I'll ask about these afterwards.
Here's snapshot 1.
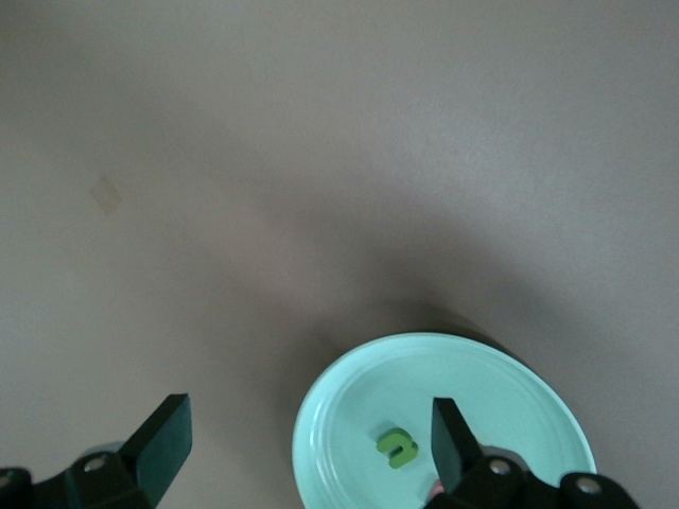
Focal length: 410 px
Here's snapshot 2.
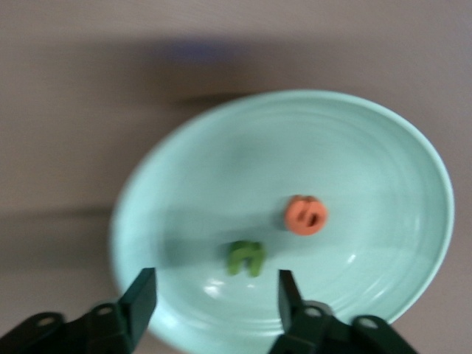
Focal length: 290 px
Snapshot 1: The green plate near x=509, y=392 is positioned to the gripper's right.
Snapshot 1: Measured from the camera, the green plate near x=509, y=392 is 10.7 inches away.
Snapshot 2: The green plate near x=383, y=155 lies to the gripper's right.
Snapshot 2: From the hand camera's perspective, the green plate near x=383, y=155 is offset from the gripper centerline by 2.9 inches up.
